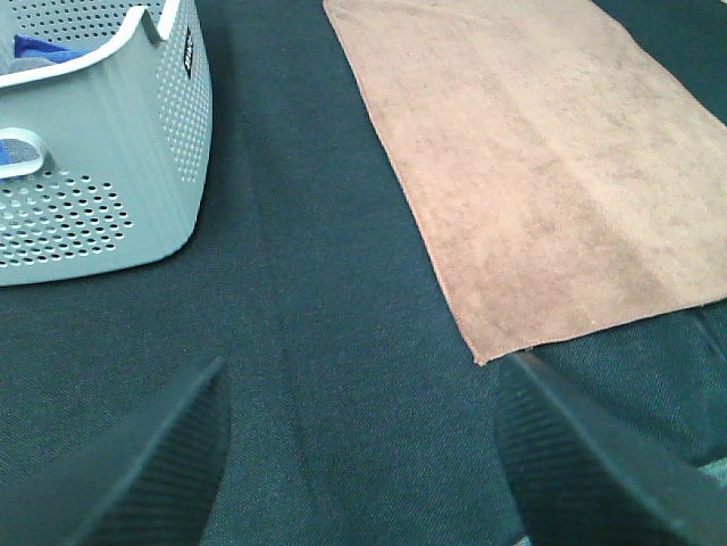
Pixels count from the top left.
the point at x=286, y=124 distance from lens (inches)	22.5
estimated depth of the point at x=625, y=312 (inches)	16.3
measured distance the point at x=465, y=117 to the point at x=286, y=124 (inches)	7.2
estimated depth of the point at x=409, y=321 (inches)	16.3
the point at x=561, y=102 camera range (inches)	22.9
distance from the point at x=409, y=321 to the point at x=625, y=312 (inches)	6.2
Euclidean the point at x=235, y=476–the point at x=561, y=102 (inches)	18.4
